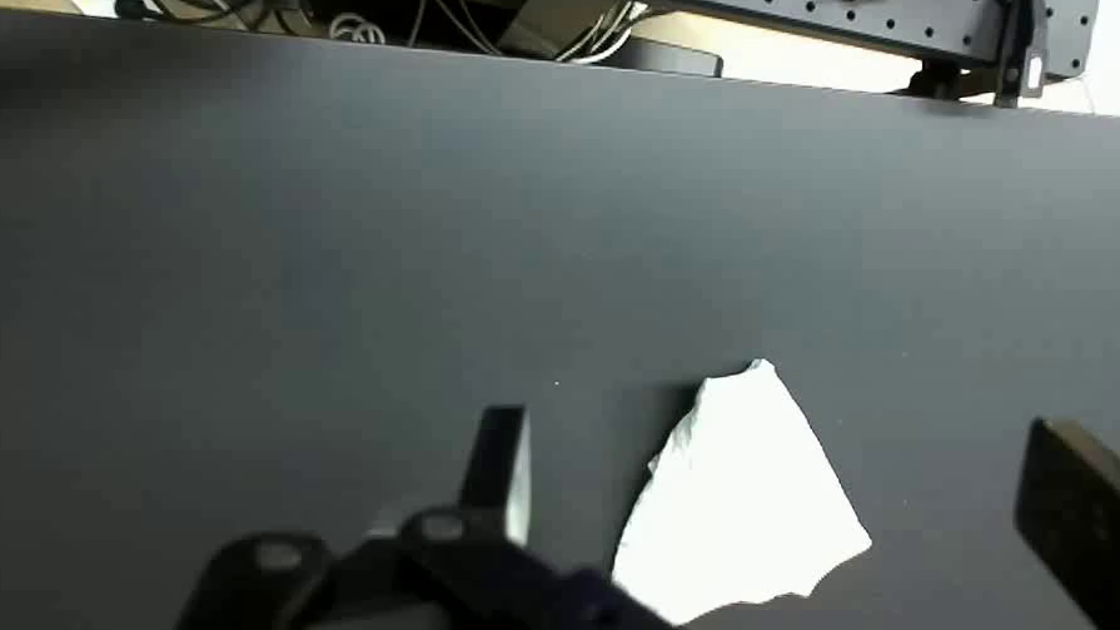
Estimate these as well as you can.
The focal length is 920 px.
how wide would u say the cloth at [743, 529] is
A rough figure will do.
17 cm
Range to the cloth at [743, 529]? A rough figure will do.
66 cm
